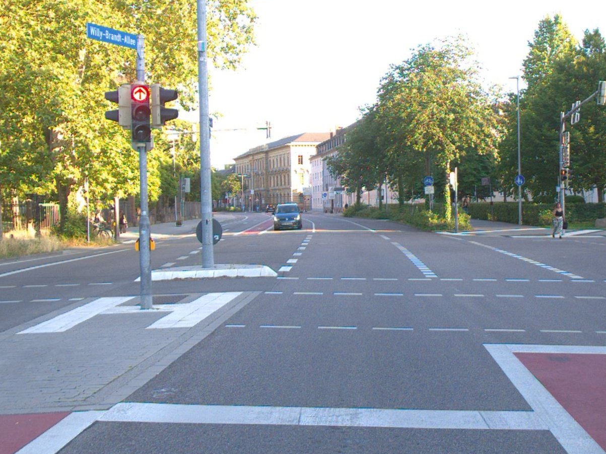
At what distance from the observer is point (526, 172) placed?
54.6m

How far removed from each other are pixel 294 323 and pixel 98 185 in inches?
1244

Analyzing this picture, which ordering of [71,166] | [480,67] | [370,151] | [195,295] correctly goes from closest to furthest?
[195,295] < [71,166] < [480,67] < [370,151]

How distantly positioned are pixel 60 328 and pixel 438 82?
35000 mm

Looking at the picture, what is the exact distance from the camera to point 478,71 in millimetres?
43853

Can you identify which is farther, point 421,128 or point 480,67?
point 480,67

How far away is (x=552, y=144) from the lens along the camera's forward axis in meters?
46.8

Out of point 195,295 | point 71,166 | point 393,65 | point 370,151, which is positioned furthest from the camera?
point 370,151

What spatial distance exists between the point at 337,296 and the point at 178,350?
5270 millimetres

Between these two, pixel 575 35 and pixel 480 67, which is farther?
pixel 575 35

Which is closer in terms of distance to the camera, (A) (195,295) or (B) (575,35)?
(A) (195,295)

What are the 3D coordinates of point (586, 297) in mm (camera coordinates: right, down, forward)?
(4808, 1151, 13506)

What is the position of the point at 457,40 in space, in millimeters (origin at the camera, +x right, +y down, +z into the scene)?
(8618, -9967, 44781)

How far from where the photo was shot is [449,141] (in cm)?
4427

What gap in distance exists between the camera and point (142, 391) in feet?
22.2

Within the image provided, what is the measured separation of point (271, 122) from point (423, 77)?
845 centimetres

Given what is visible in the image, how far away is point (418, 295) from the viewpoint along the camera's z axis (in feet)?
45.7

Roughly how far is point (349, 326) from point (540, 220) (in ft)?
124

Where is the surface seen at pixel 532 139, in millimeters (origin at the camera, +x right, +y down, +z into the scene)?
(13633, -4982, 47368)

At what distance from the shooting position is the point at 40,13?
2991cm

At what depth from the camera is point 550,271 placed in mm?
18760

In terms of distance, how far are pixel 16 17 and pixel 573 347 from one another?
87.2 feet

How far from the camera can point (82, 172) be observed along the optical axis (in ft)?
133
